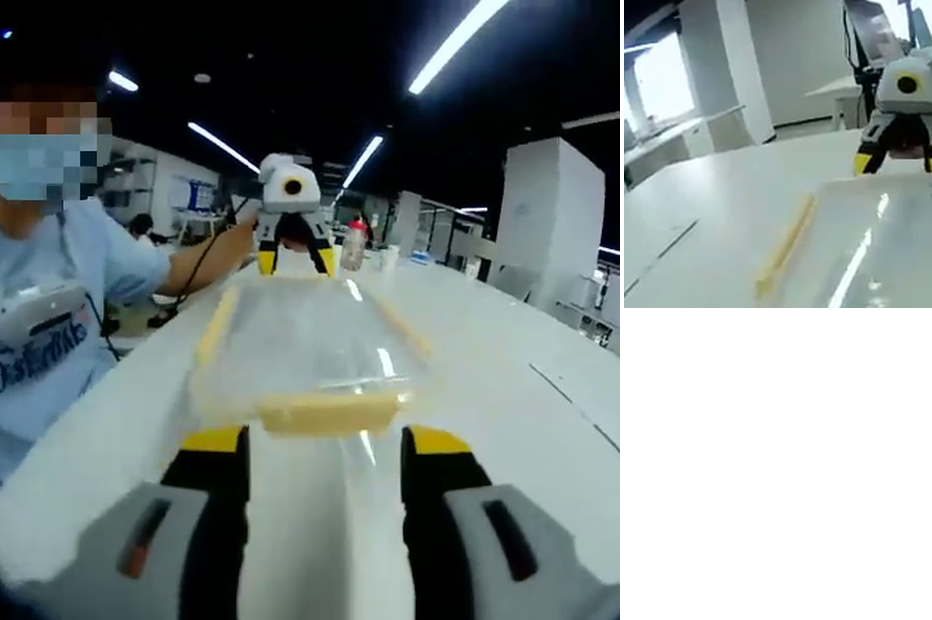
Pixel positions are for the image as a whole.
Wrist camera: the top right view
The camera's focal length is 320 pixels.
Guess how far the surface at (x=794, y=45) is from the lens. Measure in m. No need to be exact.
=> ~4.8 metres.
Guess how far the surface at (x=779, y=45) is from the lens. Measure in m. No need to be exact.
=> ~4.9 metres.
Guess how far the surface at (x=929, y=94) is from the lens. Measure in m. No need to be exact.
=> ~0.3 metres.
Guess how far the surface at (x=678, y=188) is from the lens. Measure in m. No need to be exact.
=> ~0.8 metres.
Guess how far the surface at (x=645, y=34) is from the lens. Measure in m. No need to be exact.
=> ~5.3 metres.
Guess how far the surface at (x=824, y=67) is from the lens. Measure in m. No need to be exact.
=> ~4.6 metres.
How far into the scene is the surface at (x=818, y=21), counting from the camera (m)? No need to be exact.
=> ~4.5 metres.
